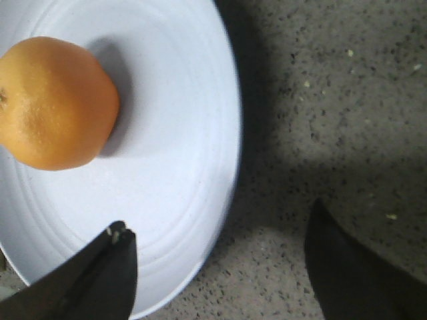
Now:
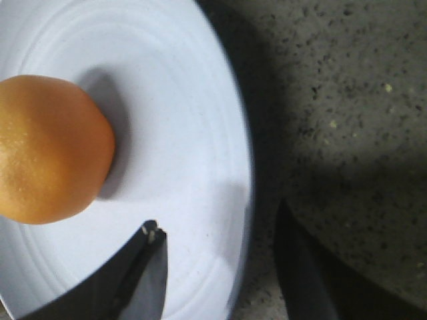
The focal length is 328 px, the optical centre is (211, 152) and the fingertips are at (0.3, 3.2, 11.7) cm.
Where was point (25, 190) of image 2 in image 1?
[42, 134]
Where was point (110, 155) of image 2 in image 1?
[115, 112]
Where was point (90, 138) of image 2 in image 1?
[100, 94]
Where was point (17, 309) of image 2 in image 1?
[18, 261]
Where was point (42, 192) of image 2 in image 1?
[57, 137]
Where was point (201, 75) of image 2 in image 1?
[199, 41]
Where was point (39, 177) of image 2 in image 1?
[55, 123]
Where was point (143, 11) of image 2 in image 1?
out of view
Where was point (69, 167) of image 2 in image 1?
[81, 118]
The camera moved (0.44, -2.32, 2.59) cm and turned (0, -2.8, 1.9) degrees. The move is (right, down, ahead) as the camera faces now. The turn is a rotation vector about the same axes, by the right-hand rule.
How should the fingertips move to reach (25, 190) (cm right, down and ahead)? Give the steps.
Match in image 1: (42, 134)
Lens distortion: small
Corrected for the turn = (42, 134) rotated by (0, 2.8, -1.9) degrees = (61, 140)
Shift in y = 140 - 190 = -50 px
Pixels from centre = 140 - 152 = -12 px
Depth = (focal length * move down - pixels from centre * move ahead) / shift = (328 * (-2.32) - (-12) * 2.59) / (-50) = (-760.96 - (-31.08)) / (-50) = -729.88 / (-50) = 14.6 cm
Right of the camera = (x - centre x) * depth / focal length = (25 - 211) * 14.6 / 328 = -8.3 cm
Down from the camera = (y - centre y) * depth / focal length = (190 - 152) * 14.6 / 328 = 1.7 cm
From the fingertips = (right, down, depth) - fingertips = (-8.3, 1.7, 14.6) - (0.3, 3.2, 11.7) = (-8.6, -1.5, 2.9) cm
If I closed now, would that point be between the fingertips? no
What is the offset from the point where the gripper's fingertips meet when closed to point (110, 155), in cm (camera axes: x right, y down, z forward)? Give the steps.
Match in image 1: (115, 112)
Lens distortion: small
Corrected for the turn = (115, 112) rotated by (0, 2.8, -1.9) degrees = (131, 115)
Shift in y = 115 - 155 = -40 px
Pixels from centre = 115 - 152 = -37 px
Depth = (focal length * move down - pixels from centre * move ahead) / shift = (328 * (-2.32) - (-37) * 2.59) / (-40) = (-760.96 - (-95.83)) / (-40) = -665.13 / (-40) = 16.6 cm
Right of the camera = (x - centre x) * depth / focal length = (110 - 211) * 16.6 / 328 = -5.1 cm
Down from the camera = (y - centre y) * depth / focal length = (155 - 152) * 16.6 / 328 = 0.2 cm
From the fingertips = (right, down, depth) - fingertips = (-5.1, 0.2, 16.6) - (0.3, 3.2, 11.7) = (-5.4, -3.0, 4.9) cm
If I closed now, would that point be between the fingertips? no
